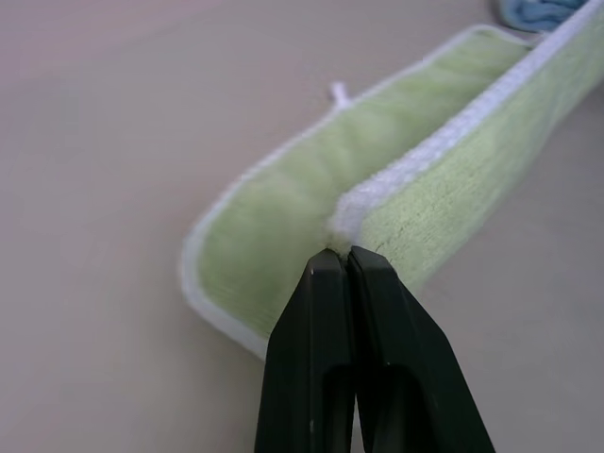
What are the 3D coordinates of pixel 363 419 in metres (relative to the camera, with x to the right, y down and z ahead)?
(0.011, 0.036, 0.068)

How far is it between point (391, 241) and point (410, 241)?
0.039 ft

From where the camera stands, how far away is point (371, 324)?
0.07 metres

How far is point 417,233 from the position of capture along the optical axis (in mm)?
124

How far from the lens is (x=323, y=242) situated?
9.3 centimetres

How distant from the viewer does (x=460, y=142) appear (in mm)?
123

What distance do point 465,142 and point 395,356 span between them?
92 millimetres

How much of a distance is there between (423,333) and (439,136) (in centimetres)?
7.8

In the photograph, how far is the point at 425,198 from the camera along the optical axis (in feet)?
0.39

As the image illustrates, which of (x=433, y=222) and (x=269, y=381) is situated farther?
(x=433, y=222)

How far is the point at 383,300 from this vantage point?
0.07 m

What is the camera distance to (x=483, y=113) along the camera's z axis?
13.2 centimetres

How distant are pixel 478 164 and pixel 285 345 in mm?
110

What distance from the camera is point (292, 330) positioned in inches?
2.57

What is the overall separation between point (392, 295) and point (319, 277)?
1.4 cm

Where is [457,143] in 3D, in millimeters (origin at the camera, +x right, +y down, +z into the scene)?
(51, -28, 122)

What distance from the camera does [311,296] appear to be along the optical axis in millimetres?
69

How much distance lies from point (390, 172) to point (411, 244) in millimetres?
28

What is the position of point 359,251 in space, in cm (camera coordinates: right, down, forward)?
(1.3, 0.5, 8.7)
